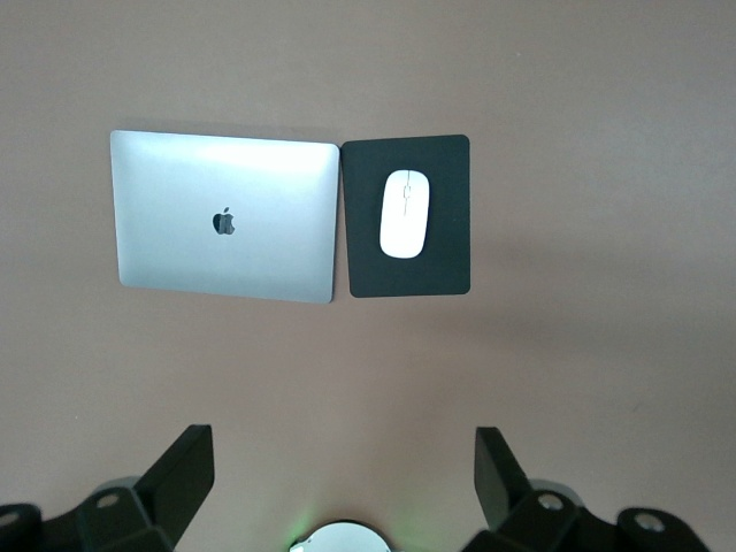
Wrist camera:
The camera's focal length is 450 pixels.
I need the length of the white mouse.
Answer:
113 millimetres.
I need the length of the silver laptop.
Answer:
303 millimetres.
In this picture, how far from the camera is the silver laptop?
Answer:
595 millimetres.
